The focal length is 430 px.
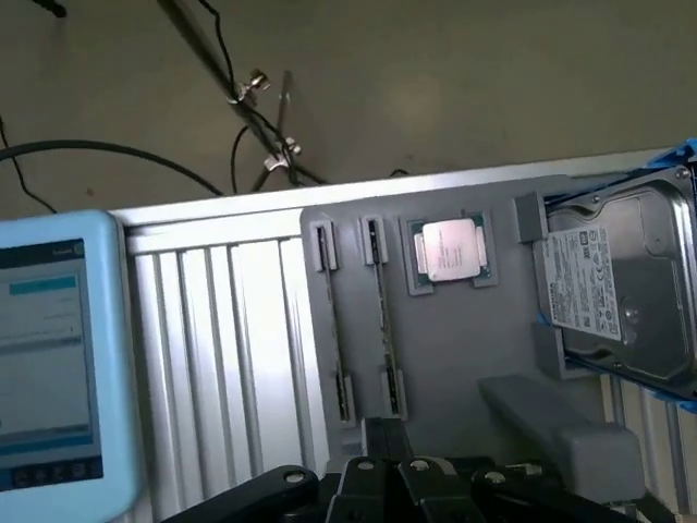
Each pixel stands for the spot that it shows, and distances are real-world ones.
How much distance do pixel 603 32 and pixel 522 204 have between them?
1223 millimetres

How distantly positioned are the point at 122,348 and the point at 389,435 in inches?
9.07

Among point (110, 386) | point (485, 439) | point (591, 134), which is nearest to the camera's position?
point (110, 386)

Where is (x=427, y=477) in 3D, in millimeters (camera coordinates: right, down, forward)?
(19, 50, 101)

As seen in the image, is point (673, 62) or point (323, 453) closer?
point (323, 453)

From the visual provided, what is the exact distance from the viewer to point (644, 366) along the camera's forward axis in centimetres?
20.3

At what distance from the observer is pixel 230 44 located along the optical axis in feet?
3.925

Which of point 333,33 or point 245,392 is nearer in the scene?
point 245,392

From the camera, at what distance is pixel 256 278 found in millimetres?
327

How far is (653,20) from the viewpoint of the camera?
46.56 inches

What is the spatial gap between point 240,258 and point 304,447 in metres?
0.152

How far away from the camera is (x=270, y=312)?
32.7cm

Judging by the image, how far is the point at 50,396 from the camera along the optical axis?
290 millimetres

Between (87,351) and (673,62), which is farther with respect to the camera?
(673,62)

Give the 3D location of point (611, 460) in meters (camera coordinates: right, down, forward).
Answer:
(0.110, 0.081, 0.177)

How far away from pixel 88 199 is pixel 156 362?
105.8cm

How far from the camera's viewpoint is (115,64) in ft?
3.908

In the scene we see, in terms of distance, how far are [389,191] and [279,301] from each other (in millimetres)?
118

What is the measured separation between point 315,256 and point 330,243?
0.046 ft

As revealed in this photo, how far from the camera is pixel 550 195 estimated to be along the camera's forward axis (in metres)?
0.280

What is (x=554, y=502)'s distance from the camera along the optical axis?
90mm

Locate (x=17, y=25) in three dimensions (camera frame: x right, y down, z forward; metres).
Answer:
(-0.931, -0.680, 1.201)

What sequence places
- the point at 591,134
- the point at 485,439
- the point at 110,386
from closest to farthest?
1. the point at 110,386
2. the point at 485,439
3. the point at 591,134
